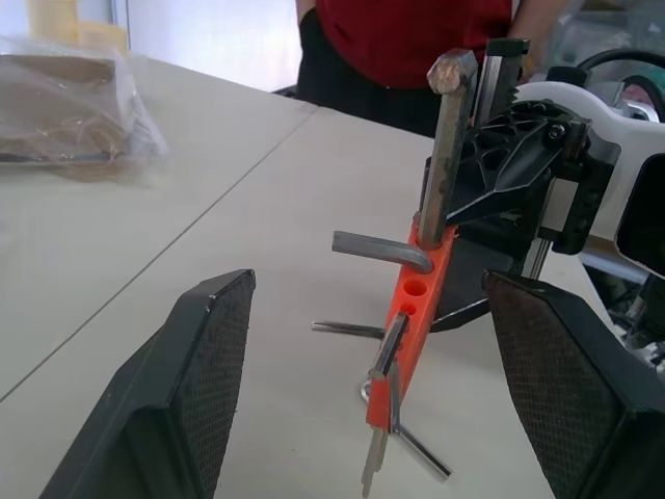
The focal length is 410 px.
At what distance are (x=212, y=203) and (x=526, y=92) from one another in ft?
0.98

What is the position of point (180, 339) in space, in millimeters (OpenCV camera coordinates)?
(-25, 14, 66)

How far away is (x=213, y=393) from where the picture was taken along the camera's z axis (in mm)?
72

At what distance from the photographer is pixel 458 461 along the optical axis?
0.712 feet

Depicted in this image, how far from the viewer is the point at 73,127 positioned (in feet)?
1.24

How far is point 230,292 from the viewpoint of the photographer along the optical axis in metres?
0.08

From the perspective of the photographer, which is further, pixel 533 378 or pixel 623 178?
pixel 623 178

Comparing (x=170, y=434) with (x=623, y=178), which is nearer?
(x=170, y=434)

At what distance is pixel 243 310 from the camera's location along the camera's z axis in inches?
3.69

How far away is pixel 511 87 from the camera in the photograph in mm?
155

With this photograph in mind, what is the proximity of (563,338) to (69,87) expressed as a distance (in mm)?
487

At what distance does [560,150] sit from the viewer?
129 mm

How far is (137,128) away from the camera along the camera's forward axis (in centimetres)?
39.6

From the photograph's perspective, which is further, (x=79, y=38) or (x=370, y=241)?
(x=79, y=38)

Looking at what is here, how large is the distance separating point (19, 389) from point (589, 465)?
25.1 cm

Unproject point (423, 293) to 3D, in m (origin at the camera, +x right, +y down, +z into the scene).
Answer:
(0.022, 0.010, 0.099)

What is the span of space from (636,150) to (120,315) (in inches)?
10.93

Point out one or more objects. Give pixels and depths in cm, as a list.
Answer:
- loose hex key (449, 145): 8.5 cm
